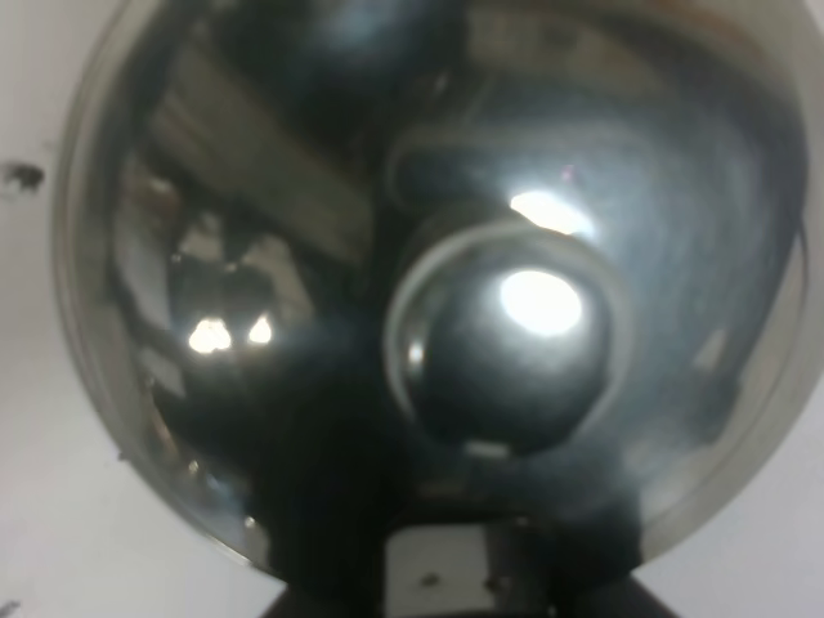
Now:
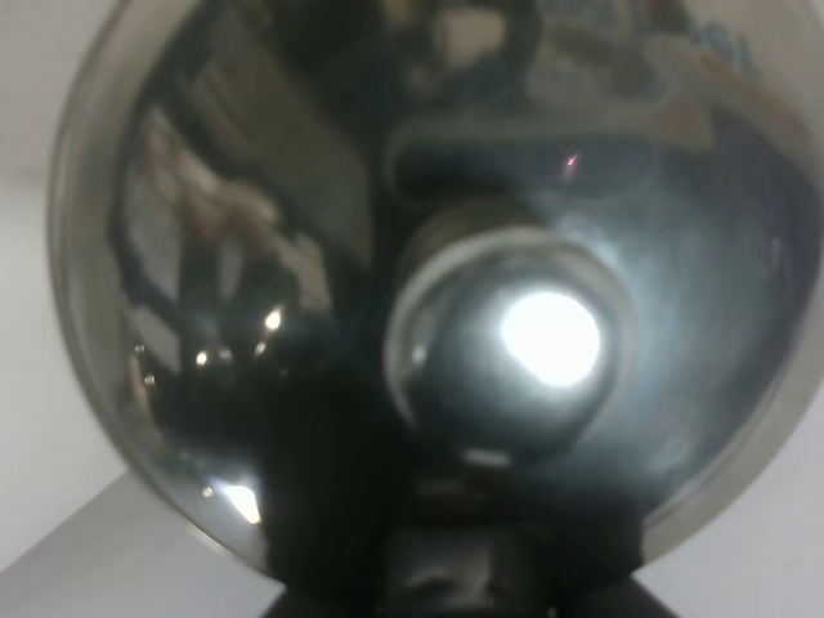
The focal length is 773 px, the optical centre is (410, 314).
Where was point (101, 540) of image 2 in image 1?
out of view
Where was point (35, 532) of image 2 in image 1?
out of view
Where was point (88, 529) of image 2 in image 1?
out of view
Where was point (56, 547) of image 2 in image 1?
out of view
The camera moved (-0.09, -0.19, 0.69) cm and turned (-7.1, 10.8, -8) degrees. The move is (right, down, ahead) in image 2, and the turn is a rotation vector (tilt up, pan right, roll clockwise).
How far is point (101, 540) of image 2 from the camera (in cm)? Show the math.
Same point in image 1: out of view, so can't triangulate
Depth ~ 49.6 cm
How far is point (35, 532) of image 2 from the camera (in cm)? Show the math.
Same point in image 1: out of view, so can't triangulate
Depth ~ 43.5 cm
